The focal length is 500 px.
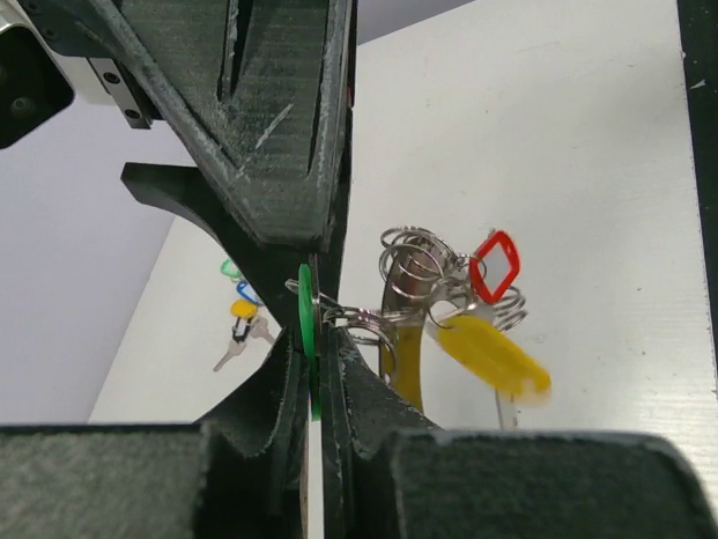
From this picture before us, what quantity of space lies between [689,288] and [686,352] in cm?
5.1

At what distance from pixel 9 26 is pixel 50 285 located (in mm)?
552

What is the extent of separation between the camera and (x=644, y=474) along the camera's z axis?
3.3 centimetres

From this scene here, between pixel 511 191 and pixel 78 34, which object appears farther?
pixel 511 191

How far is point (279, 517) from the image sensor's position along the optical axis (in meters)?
0.052

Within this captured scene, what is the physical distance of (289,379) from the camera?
9.8 cm

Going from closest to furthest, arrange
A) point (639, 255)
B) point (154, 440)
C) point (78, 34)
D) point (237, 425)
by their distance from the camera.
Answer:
1. point (154, 440)
2. point (237, 425)
3. point (78, 34)
4. point (639, 255)

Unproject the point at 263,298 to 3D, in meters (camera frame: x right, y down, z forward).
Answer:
(-0.038, 0.011, 0.194)

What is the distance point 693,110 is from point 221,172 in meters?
0.506

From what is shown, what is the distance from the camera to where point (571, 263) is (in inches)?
17.50

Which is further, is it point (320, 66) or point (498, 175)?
point (498, 175)

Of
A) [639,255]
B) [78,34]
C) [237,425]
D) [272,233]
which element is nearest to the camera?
[237,425]

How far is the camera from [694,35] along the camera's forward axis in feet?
1.658

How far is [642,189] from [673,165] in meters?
0.031

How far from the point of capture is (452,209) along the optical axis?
1.765 feet

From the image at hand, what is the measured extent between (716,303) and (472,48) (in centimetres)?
43.2

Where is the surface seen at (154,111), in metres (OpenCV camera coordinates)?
(-0.085, -0.065, 0.203)

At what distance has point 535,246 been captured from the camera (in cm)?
47.0

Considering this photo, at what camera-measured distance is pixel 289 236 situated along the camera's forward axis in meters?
0.103

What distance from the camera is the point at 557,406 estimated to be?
39.1 cm

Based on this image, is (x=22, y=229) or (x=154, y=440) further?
(x=22, y=229)

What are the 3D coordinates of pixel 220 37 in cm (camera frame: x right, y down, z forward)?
(-3.3, -5.5, 11.8)

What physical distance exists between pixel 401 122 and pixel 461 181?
0.149 metres
